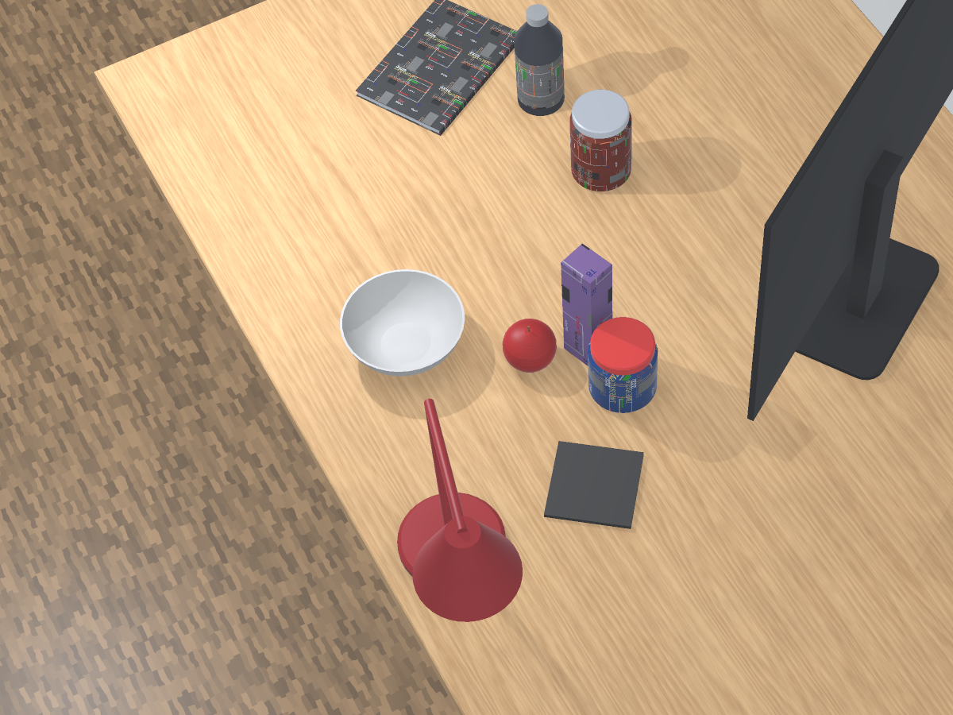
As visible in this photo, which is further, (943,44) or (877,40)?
(877,40)

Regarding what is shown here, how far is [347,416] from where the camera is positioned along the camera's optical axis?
2.78m

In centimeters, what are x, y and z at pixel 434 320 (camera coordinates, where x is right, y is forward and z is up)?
(-5.5, 284.5, 4.8)

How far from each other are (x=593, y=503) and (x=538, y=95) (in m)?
0.64

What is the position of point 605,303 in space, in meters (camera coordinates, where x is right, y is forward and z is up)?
(0.161, 2.712, 0.067)

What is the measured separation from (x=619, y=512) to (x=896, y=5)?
1.43 meters

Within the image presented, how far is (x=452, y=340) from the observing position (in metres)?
2.81

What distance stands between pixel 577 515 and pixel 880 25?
140.3cm

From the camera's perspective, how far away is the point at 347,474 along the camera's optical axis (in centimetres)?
273.1

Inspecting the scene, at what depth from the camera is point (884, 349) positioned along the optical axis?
2781 mm

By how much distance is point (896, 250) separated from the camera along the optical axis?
9.407 ft

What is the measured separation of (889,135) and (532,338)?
0.51 meters

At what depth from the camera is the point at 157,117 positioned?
10.111ft

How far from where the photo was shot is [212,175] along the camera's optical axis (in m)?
3.02

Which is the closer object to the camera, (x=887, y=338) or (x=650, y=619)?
(x=650, y=619)

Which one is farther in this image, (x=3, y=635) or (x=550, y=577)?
(x=3, y=635)

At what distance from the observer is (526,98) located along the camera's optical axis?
302.3 centimetres
